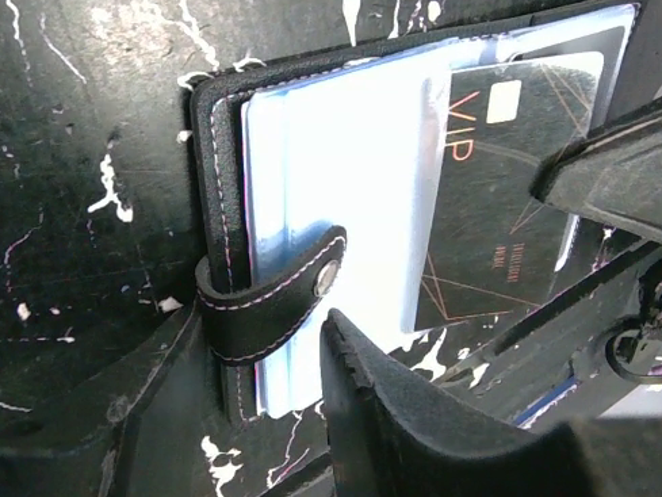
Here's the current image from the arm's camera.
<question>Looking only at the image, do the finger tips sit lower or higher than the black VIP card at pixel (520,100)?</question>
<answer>Lower</answer>
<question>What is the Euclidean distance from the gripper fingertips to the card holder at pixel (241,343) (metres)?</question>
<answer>0.015m</answer>
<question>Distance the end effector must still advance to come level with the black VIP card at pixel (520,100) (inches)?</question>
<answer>2.0in</answer>
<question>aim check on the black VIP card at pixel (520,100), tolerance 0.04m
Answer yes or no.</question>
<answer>No</answer>
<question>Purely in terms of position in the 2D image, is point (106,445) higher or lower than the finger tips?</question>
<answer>Lower</answer>
